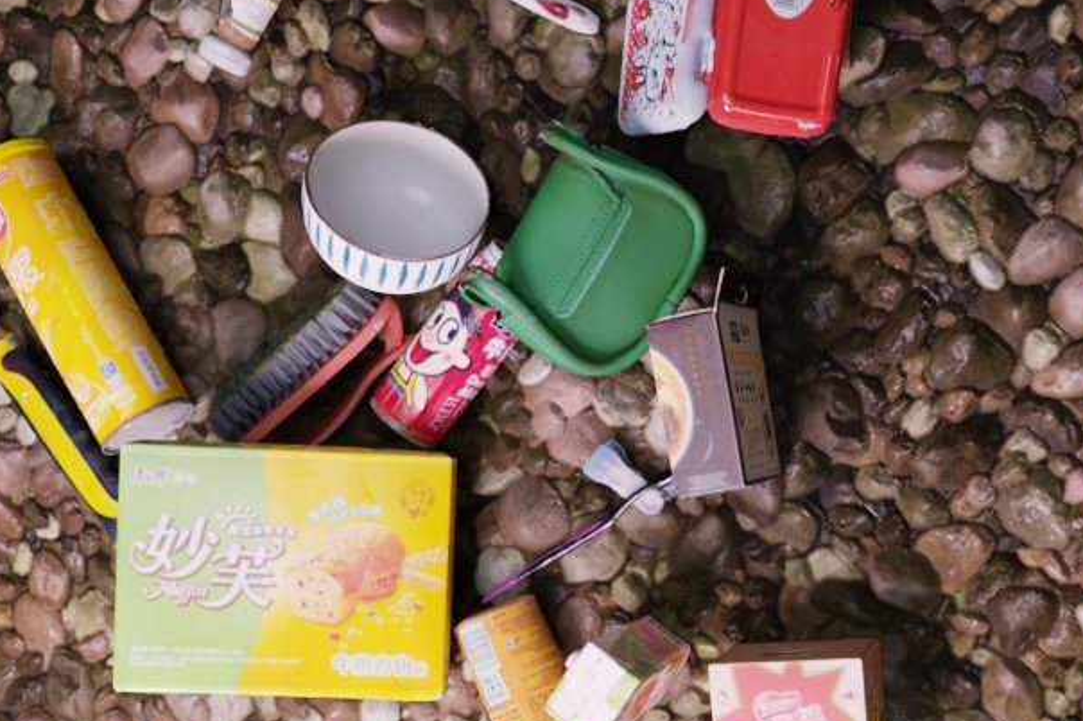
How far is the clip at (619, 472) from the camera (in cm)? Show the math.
Edge pixels: (592, 451), (660, 511)
True size across the view: about 5.7 cm
Size in pixels = sqrt((660 - 592)^2 + (511 - 451)^2) = 91 px
Focal length: about 1650 px
Distance from the camera = focal length * true size / size in pixels = 1650 * 5.7 / 91 = 103.4 cm
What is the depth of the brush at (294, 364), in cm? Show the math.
Edge pixels: (226, 441), (393, 297)
True size across the view: about 14.5 cm
Size in pixels = sqrt((393 - 226)^2 + (441 - 297)^2) = 221 px
Distance from the camera = focal length * true size / size in pixels = 1650 * 14.5 / 221 = 108.3 cm
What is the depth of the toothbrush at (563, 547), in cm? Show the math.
Edge pixels: (477, 602), (673, 484)
True size across the view: about 14.6 cm
Size in pixels = sqrt((673 - 477)^2 + (602 - 484)^2) = 229 px
Distance from the camera = focal length * true size / size in pixels = 1650 * 14.6 / 229 = 105.2 cm
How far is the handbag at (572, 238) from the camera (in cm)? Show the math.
Edge pixels: (642, 163), (541, 356)
True size across the view: about 13.1 cm
Size in pixels = sqrt((642 - 541)^2 + (356 - 163)^2) = 218 px
Distance from the camera = focal length * true size / size in pixels = 1650 * 13.1 / 218 = 99.2 cm
